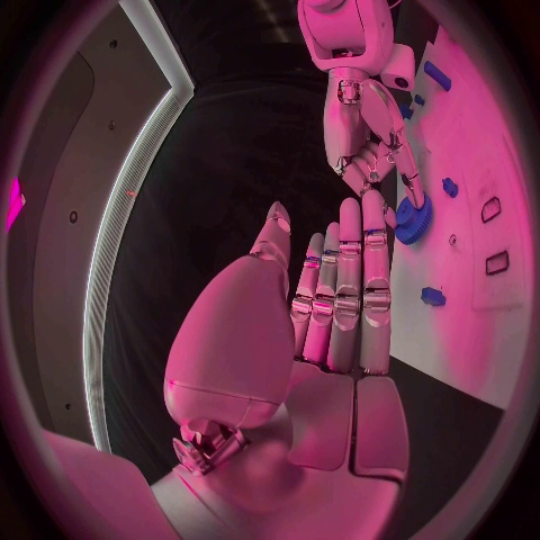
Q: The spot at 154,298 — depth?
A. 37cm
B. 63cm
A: B
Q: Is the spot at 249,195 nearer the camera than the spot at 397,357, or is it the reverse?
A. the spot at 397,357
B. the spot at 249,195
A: A
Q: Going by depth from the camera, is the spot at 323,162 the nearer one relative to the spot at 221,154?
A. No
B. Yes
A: B
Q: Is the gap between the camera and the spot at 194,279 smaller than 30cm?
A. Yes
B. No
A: B
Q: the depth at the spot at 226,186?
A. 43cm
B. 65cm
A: B
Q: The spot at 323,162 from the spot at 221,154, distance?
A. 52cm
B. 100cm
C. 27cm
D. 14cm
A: A
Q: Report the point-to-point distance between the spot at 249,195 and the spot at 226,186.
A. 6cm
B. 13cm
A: B
